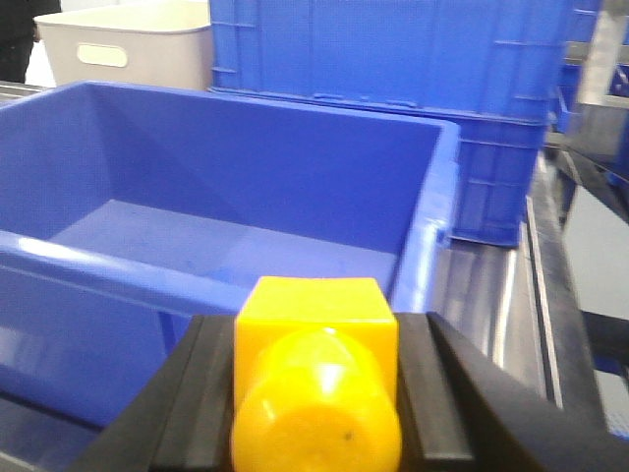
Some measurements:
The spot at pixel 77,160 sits 623 mm from the camera.
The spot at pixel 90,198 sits 659 mm from the camera.
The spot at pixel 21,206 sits 556 mm from the camera.
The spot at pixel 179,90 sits 595 mm from the camera.
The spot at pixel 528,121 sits 543 mm from the camera.
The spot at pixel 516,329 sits 489 mm from the camera.
